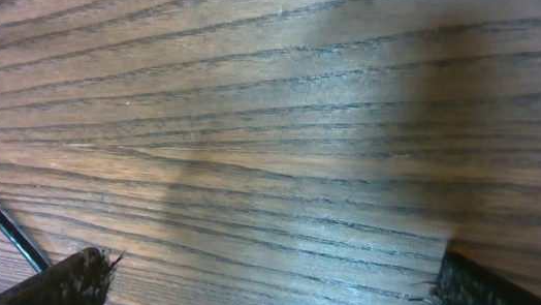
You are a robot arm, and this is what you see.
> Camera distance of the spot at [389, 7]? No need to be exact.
3 inches
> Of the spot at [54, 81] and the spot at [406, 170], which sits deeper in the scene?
The spot at [54, 81]
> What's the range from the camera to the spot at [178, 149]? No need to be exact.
4 inches
